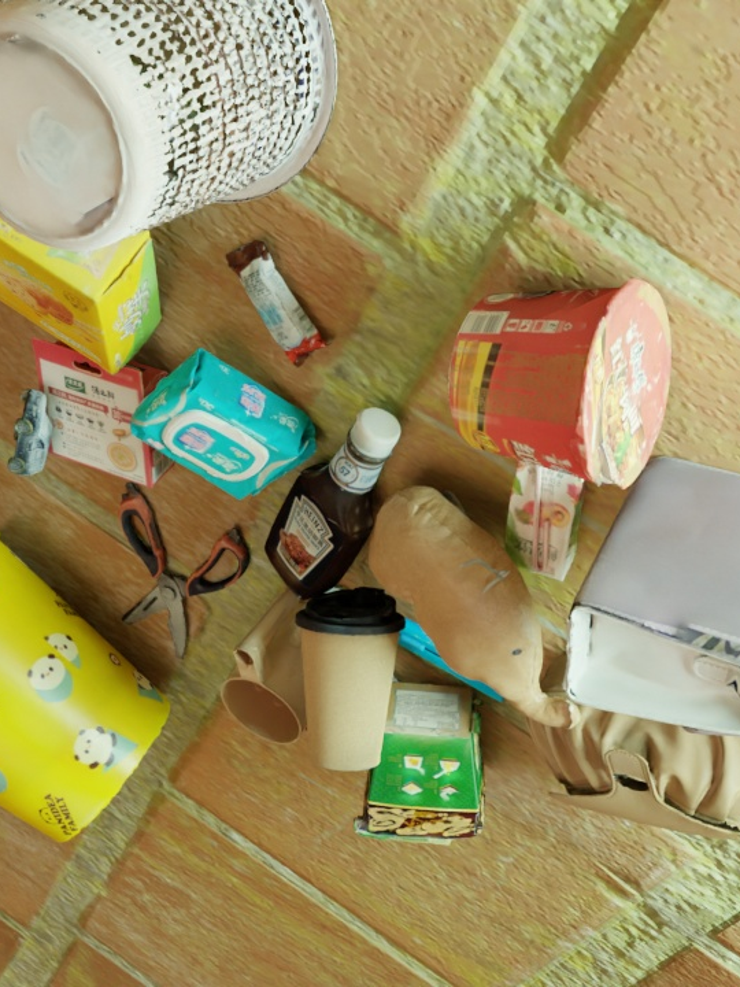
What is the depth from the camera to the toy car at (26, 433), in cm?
110.5
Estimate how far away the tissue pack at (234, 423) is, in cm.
103.1
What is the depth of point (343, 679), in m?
1.010
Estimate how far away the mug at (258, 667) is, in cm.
113.5
